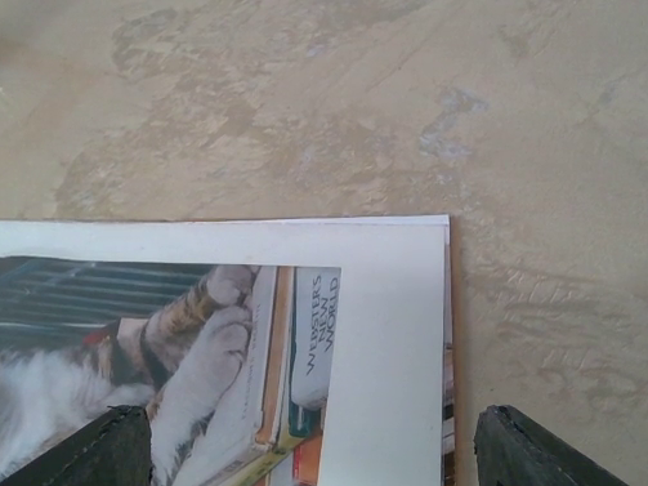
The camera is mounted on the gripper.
(1) Figure out the depth difference between point (406, 133) and the closer point (229, 453)
Use centimetres. Round it.
Solution: 9 cm
(2) Figure out the depth difference between point (67, 223) and the closer point (272, 342)
Use centimetres. Round it.
Solution: 6 cm
(3) Figure out the depth difference between point (423, 41) and the closer point (442, 241)
Use centimetres. Round it.
Solution: 9 cm
(4) At what distance from the camera does point (205, 139) appear (centimetres)? Round it.
Solution: 33 cm
(5) How long would a straight line from point (205, 139) to point (67, 223) be (centimetres)? Round it.
Solution: 10 cm
(6) I'm wondering how far point (442, 241) is from point (406, 133). Use centimetres. Round it.
Solution: 8 cm
